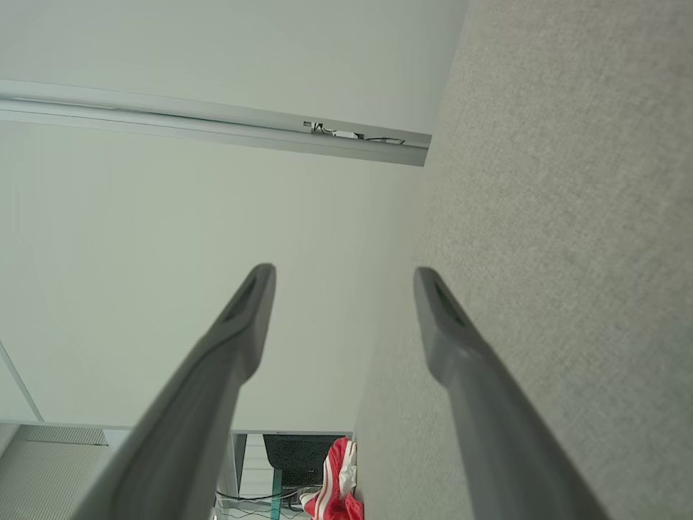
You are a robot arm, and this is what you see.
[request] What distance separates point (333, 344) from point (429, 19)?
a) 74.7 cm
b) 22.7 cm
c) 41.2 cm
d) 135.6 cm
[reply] a
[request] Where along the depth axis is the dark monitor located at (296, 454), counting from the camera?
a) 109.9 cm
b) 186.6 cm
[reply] b
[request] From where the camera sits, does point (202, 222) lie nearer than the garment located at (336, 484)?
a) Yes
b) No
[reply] b
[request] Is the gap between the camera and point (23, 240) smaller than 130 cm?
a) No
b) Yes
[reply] b
